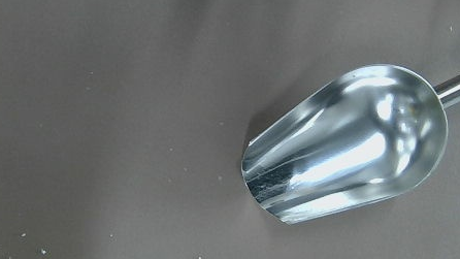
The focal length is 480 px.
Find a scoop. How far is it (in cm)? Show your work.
Location: (359, 143)
Edge pixels: (374, 65), (408, 190)
Span in pixels = √((408 - 374)² + (190 - 65)²) = 130 px
Physical span ≈ 9.6 cm
Distance from the camera = focal length · physical span / span in pixels = 480 · 9.6 / 130 = 35.4 cm
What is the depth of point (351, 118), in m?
0.353
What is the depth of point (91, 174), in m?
0.360
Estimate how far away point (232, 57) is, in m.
0.370
